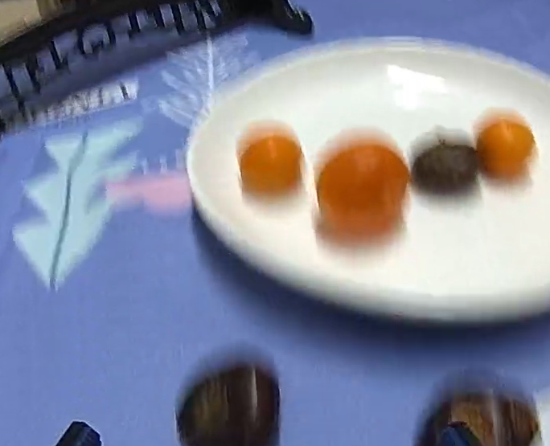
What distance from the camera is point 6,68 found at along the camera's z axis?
1.246 ft

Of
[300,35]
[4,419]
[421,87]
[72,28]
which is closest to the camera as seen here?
[4,419]

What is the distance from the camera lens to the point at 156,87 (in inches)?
16.85

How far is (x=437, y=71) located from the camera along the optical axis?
343mm

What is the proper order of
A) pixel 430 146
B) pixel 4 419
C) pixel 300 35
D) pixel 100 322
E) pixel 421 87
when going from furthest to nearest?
pixel 300 35
pixel 421 87
pixel 430 146
pixel 100 322
pixel 4 419

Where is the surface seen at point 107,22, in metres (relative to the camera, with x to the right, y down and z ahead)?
(-0.154, -0.194, 0.422)

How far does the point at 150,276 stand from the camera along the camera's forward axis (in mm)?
251

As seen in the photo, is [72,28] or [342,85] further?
[72,28]

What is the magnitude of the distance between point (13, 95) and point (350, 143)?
33.3 centimetres

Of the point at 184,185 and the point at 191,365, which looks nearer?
the point at 191,365

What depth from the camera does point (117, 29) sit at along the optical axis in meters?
0.432

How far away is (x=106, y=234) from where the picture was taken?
281 mm

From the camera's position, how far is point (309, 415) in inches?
7.18

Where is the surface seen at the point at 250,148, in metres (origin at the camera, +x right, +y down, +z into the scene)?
(-0.013, -0.039, 0.256)

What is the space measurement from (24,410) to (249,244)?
0.430 ft

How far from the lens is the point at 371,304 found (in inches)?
6.93

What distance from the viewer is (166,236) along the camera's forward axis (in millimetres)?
271

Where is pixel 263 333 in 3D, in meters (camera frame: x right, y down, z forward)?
(-0.005, 0.049, 0.215)

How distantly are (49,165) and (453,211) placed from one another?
289 mm

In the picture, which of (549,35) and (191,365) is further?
(549,35)

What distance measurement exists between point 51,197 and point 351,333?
231mm

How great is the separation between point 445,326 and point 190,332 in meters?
0.115

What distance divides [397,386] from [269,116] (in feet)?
0.656
